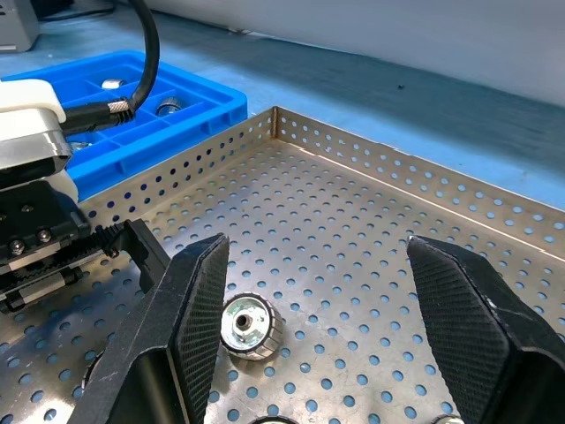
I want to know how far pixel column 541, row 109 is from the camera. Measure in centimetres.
It's roughly 48 centimetres from the lens.
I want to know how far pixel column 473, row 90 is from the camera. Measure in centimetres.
It's roughly 52 centimetres from the lens.
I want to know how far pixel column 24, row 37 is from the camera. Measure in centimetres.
It's roughly 63 centimetres from the lens.
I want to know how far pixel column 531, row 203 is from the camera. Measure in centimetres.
It's roughly 28 centimetres from the lens.
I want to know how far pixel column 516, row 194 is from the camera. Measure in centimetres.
It's roughly 28 centimetres from the lens.
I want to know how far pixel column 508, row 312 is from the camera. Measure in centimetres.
It's roughly 6 centimetres from the lens.
